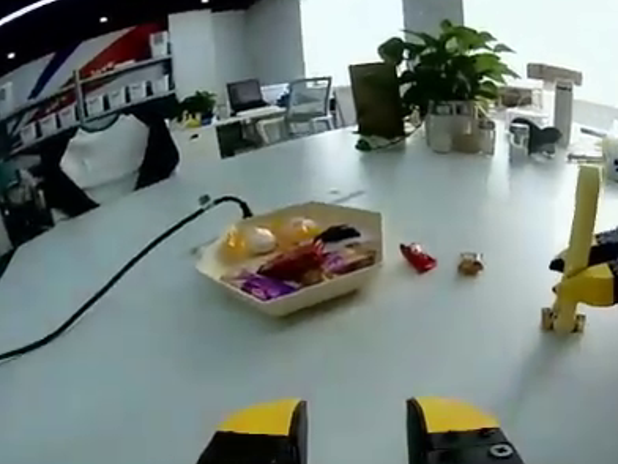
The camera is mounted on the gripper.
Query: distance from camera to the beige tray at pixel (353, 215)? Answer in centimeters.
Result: About 41.6cm from the camera.
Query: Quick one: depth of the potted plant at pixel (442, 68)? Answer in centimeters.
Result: 72.6cm from the camera.
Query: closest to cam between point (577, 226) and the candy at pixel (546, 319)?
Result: Point (577, 226) is closer.
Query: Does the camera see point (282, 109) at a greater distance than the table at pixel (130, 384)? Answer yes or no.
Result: Yes
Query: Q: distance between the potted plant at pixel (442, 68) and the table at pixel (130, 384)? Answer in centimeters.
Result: Looks like 88.3cm.
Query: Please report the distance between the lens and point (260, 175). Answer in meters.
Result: Close to 0.770m.
